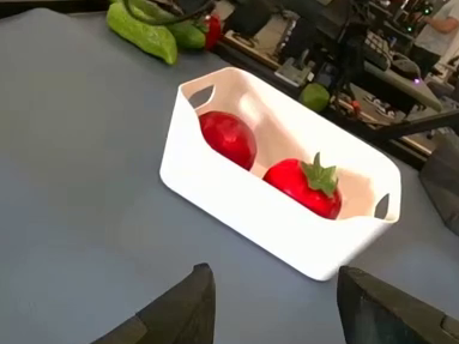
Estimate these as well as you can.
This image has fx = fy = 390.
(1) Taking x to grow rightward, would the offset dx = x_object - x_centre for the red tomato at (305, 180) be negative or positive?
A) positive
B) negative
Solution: A)
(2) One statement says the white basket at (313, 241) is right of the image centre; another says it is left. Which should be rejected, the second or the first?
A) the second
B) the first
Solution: A)
